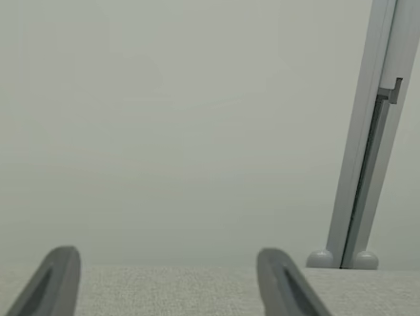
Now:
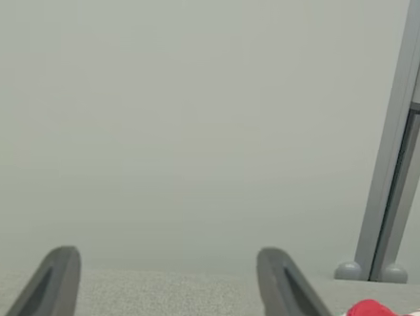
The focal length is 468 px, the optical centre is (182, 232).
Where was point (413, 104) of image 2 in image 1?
[381, 90]
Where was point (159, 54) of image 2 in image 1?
[123, 41]
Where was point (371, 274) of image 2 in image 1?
[343, 261]
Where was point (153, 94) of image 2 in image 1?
[118, 83]
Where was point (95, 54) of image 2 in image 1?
[56, 42]
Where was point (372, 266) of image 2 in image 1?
[344, 254]
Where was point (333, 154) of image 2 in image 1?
[303, 141]
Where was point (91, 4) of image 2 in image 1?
out of view
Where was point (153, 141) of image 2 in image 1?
[120, 131]
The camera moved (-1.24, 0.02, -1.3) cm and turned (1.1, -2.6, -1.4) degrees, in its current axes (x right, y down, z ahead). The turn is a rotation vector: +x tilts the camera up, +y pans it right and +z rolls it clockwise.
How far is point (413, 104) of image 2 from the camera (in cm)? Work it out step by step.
Same point in image 1: (381, 90)
Lens distortion: small
Corrected for the turn = (381, 90) rotated by (-1.1, 2.6, 1.4) degrees = (409, 102)
Disparity in x = 409 - 413 = -4 px, too small to triangulate
Estimated depth ≈ 63.7 cm
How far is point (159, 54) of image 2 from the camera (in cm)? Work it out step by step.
Same point in image 1: (123, 41)
Lens distortion: small
Corrected for the turn = (123, 41) rotated by (-1.1, 2.6, 1.4) degrees = (149, 51)
Disparity in x = 149 - 159 = -10 px
Pixels from centre = 149 - 182 = -33 px
Depth = (focal length × move right - pixels from centre × move ahead) / disparity = (468 × (-1.24) - (-33) × (-1.3)) / (-10) = (-580.32 - 42.9) / (-10) = -623.22 / (-10) = 62.3 cm
